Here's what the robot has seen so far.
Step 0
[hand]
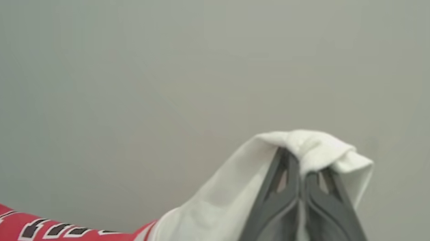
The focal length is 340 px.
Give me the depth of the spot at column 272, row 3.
35.6 centimetres

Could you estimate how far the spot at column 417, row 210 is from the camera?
33.2 centimetres

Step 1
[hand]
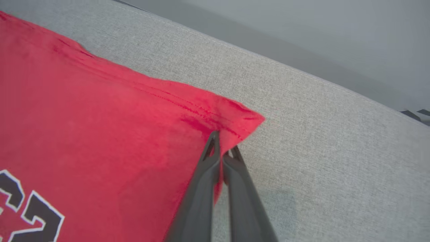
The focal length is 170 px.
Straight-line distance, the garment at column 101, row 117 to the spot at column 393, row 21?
39.6 centimetres

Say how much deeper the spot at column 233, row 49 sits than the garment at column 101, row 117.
4.5 centimetres

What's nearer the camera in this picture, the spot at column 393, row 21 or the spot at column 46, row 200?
The spot at column 46, row 200

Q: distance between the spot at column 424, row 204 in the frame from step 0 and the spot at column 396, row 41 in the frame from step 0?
18.0 centimetres

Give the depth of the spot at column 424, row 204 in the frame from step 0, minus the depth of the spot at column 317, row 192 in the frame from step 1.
16.2 centimetres

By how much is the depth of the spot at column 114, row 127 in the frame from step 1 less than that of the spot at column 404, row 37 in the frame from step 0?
15.0 centimetres

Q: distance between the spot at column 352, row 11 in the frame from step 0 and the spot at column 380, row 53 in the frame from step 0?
5.2 centimetres

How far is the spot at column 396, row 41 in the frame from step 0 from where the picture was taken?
30.9 centimetres

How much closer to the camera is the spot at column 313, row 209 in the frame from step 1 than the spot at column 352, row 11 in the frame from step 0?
16.0 centimetres

